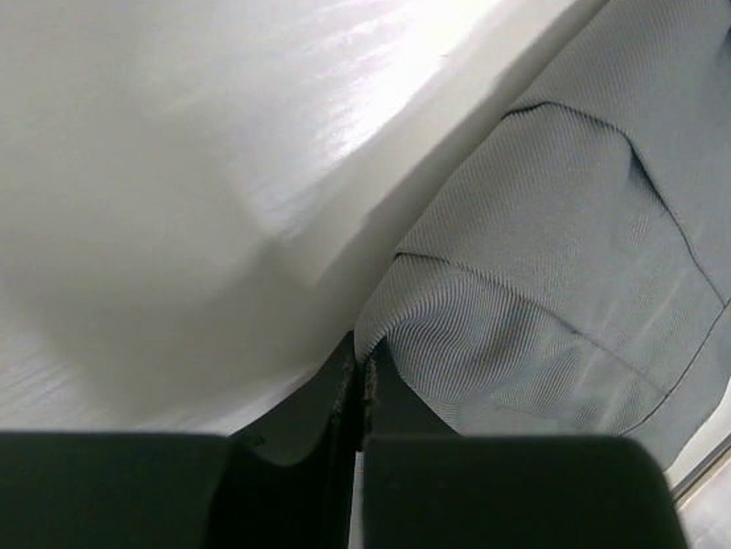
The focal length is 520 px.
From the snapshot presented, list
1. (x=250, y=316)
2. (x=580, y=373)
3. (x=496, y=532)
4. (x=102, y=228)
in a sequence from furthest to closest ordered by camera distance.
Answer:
1. (x=580, y=373)
2. (x=250, y=316)
3. (x=102, y=228)
4. (x=496, y=532)

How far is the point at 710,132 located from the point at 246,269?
16.9 cm

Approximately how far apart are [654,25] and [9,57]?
155 mm

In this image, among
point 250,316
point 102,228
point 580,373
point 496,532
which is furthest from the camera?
point 580,373

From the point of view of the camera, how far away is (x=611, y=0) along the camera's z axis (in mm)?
142

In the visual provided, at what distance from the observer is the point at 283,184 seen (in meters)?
0.119

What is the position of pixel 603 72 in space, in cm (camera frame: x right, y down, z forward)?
(6.7, -5.7, 14.3)

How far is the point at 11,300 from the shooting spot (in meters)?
0.101

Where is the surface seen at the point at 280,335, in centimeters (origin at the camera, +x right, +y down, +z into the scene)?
(-2.2, 1.6, 13.7)

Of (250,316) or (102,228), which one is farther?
(250,316)

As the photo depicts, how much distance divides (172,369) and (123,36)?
7.3 cm

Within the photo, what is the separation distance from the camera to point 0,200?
9.3 cm

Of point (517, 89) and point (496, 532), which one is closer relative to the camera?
point (496, 532)

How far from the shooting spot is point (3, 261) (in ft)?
0.320

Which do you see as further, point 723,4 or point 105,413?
point 723,4

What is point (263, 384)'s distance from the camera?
14.1cm

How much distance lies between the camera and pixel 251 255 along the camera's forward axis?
0.123m

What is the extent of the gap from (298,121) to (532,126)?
6.7 cm

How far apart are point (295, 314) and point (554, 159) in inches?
3.29

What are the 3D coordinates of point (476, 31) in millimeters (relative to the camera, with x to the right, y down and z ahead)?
(27, -60, 126)

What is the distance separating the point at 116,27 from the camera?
9.1cm

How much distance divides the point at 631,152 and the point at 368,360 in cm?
11.0

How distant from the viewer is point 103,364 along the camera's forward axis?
0.116m
